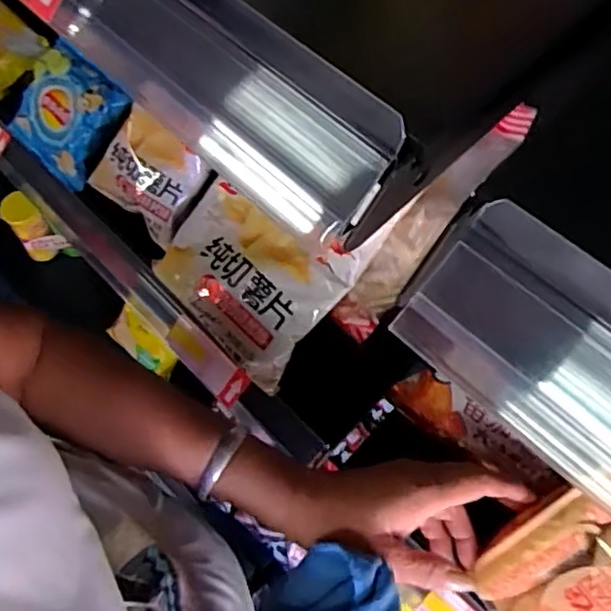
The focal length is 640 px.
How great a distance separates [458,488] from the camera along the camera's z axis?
0.43 metres

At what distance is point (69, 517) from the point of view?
13.13 inches

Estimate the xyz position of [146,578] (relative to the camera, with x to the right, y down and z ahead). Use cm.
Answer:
(-9.4, 15.9, 38.1)

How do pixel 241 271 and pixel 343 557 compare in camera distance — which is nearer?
pixel 343 557

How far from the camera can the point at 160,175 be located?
1.868 ft

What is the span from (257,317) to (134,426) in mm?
139

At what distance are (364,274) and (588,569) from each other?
251 millimetres

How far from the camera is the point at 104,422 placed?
17.03 inches

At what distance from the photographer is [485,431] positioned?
1.645 ft

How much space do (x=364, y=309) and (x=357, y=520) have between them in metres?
0.20

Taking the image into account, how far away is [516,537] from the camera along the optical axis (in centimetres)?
44.6

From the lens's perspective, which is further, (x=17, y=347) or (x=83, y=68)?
(x=83, y=68)

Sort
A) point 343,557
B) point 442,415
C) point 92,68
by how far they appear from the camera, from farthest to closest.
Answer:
point 92,68 > point 442,415 > point 343,557

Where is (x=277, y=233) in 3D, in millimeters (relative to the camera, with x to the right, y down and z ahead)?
(-24, -61, 535)

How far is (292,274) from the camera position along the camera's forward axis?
20.48 inches

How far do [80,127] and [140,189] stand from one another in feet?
0.32

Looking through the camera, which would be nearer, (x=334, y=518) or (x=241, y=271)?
(x=334, y=518)

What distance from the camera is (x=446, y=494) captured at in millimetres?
423

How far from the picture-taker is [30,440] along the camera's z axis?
1.056 feet

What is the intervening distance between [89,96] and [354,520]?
456 millimetres

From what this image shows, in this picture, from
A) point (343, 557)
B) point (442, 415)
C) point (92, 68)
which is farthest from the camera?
point (92, 68)

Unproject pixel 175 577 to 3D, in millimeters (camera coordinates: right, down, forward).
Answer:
(-80, 165, 399)

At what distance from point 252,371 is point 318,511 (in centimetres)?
15.0
